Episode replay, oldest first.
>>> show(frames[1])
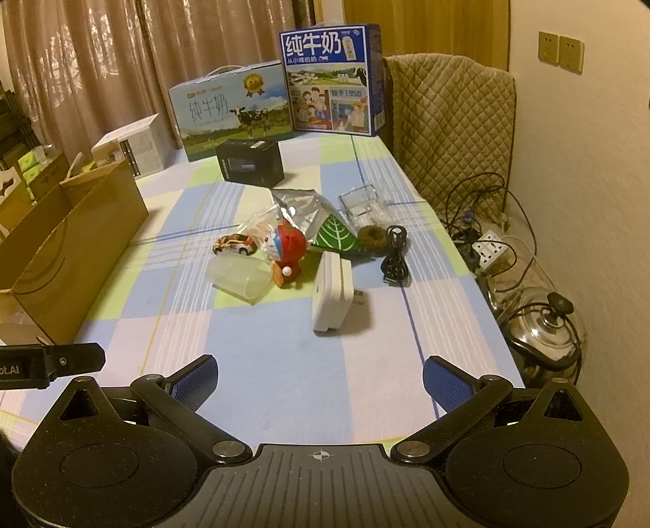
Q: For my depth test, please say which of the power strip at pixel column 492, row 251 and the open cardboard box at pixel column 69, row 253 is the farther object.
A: The power strip
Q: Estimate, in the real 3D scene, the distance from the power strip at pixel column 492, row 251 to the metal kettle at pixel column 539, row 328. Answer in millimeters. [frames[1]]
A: 322 mm
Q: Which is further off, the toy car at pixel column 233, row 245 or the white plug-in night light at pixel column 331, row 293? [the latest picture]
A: The toy car
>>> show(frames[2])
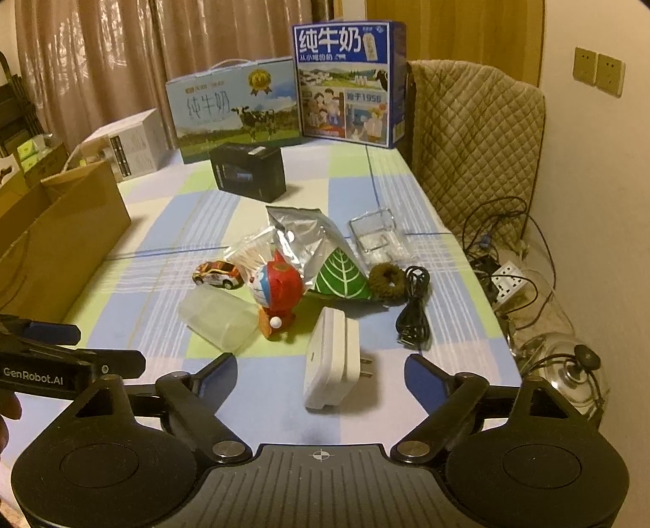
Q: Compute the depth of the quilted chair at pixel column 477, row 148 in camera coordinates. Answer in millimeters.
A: 697 mm
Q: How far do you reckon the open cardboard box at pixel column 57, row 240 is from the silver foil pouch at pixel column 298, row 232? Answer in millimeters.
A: 326 mm
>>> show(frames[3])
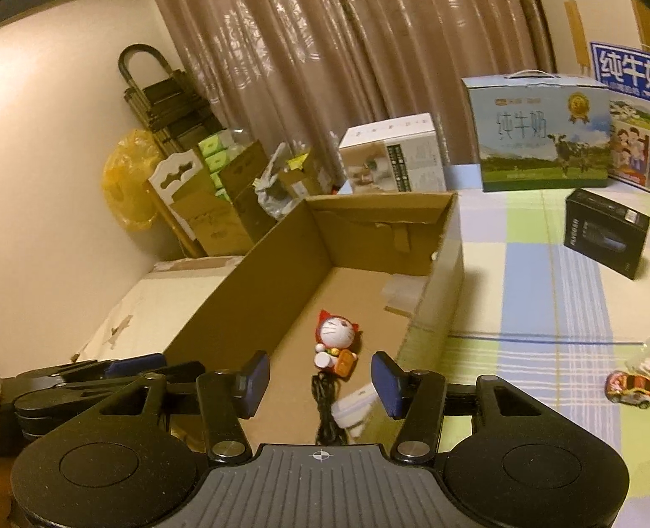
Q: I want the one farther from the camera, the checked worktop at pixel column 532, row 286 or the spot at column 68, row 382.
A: The checked worktop at pixel column 532, row 286
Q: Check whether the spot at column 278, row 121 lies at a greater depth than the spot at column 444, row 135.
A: Yep
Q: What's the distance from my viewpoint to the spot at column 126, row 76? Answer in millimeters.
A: 1232 mm
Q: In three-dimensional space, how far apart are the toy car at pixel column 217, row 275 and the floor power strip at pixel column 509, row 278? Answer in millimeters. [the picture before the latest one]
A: 637 mm
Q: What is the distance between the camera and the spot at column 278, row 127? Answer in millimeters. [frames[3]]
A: 1615 mm
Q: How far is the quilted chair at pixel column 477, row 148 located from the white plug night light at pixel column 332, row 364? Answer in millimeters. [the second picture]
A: 732 mm
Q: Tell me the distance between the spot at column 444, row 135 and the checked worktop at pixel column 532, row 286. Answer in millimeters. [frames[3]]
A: 1216 mm
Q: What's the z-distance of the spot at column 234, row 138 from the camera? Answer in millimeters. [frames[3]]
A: 1328 mm
